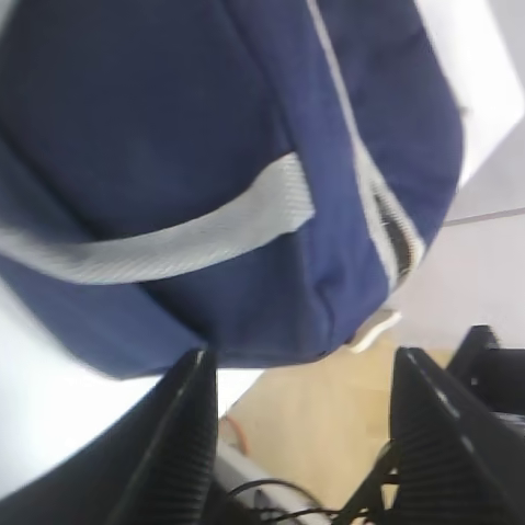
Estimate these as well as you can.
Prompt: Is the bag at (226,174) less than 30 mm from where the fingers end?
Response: no

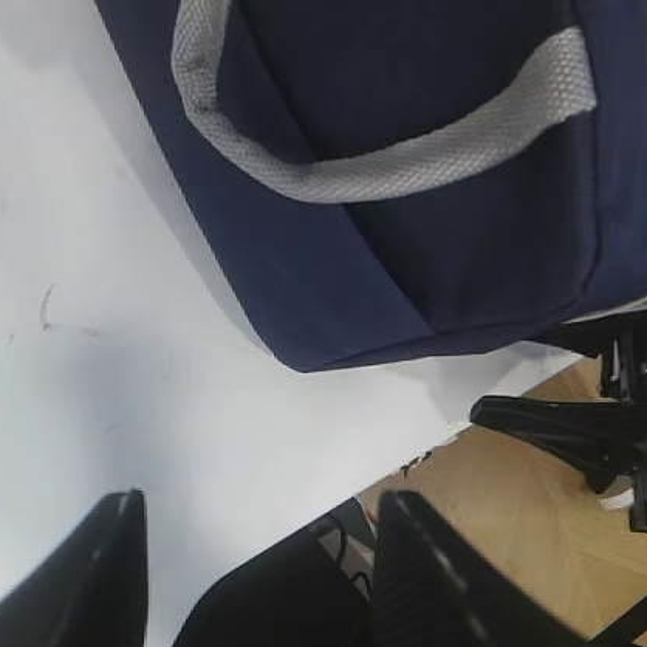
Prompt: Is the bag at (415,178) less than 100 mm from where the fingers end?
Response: no

